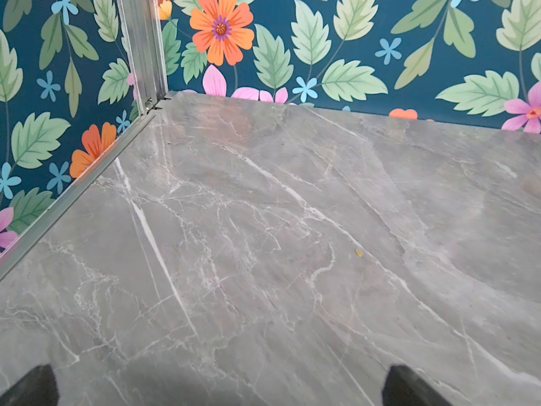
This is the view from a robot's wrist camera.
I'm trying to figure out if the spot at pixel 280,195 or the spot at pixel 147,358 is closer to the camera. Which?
The spot at pixel 147,358
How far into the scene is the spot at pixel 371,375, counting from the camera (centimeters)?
Around 19.4 cm
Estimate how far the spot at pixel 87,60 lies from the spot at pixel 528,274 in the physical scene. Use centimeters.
Around 45.2 cm
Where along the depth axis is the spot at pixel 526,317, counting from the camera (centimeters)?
Around 23.1 cm
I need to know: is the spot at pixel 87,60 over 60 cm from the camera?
No
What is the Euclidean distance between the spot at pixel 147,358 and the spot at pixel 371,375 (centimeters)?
Around 12.4 cm
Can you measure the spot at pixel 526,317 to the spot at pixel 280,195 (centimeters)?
Around 17.8 cm
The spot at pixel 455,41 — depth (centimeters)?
Around 39.8 cm
